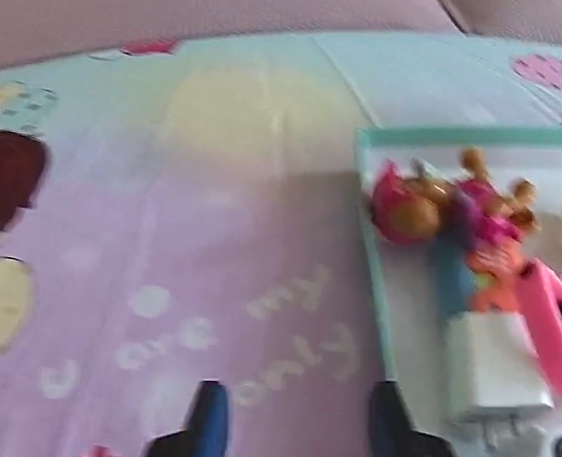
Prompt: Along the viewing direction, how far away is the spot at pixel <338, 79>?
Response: 34.8 cm.

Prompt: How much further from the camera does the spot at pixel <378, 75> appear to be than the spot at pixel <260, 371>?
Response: 13.3 cm.

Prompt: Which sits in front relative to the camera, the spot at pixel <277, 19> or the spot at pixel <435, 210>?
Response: The spot at pixel <435, 210>.

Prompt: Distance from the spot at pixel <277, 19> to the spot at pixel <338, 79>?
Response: 13.9 cm.

